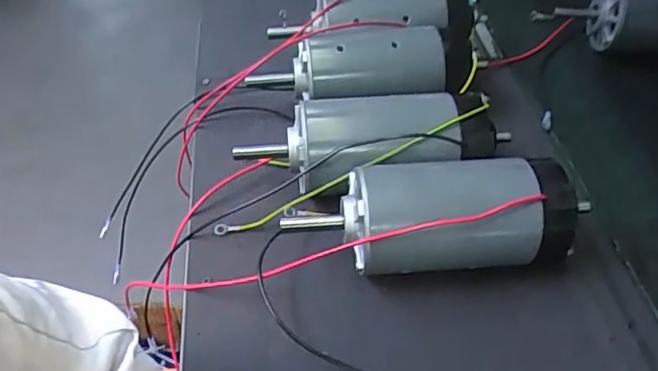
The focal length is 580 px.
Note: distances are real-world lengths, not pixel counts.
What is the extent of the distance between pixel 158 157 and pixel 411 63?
0.28 metres

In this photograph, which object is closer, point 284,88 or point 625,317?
point 625,317

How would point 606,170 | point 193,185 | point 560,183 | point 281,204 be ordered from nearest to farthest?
point 560,183 → point 281,204 → point 606,170 → point 193,185

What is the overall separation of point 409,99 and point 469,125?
0.172ft

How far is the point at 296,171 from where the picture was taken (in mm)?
463

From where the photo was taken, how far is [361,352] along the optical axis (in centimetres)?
40.0

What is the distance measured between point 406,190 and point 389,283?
0.228ft

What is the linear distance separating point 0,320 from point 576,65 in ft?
2.02

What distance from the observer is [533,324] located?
0.41 meters

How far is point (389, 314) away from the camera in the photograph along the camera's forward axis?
0.42 m

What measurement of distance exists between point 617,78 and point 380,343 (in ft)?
1.39

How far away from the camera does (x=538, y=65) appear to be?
0.64 meters

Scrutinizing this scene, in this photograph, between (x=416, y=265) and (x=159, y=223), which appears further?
(x=159, y=223)

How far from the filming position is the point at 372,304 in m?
0.42

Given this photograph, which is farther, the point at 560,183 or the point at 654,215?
the point at 654,215

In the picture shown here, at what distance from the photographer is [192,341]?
422 millimetres

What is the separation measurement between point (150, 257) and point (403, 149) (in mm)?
368

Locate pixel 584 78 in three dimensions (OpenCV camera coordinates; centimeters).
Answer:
(28.2, -11.8, 63.8)

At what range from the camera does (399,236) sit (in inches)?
15.69

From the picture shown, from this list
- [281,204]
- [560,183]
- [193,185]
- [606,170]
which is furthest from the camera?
[193,185]

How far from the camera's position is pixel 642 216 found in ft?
1.61

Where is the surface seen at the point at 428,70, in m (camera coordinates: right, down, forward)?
(0.092, -0.107, 0.539)

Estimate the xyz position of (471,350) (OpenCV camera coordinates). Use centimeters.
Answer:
(9.7, 11.3, 39.6)
